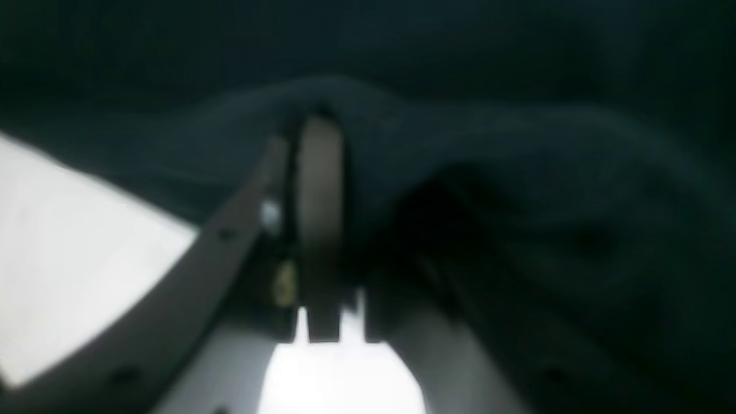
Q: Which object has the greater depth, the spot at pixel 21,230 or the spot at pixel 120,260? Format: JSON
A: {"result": "spot at pixel 21,230"}
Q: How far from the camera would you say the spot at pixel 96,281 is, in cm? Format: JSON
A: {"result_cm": 32.4}
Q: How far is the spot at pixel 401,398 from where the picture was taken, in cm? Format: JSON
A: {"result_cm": 22.3}
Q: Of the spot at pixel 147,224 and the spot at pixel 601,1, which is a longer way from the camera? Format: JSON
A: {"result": "spot at pixel 147,224"}
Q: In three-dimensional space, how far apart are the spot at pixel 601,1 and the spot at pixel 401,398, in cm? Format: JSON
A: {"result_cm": 17.2}
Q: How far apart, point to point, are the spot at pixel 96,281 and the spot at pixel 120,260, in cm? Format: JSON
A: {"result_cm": 2.6}
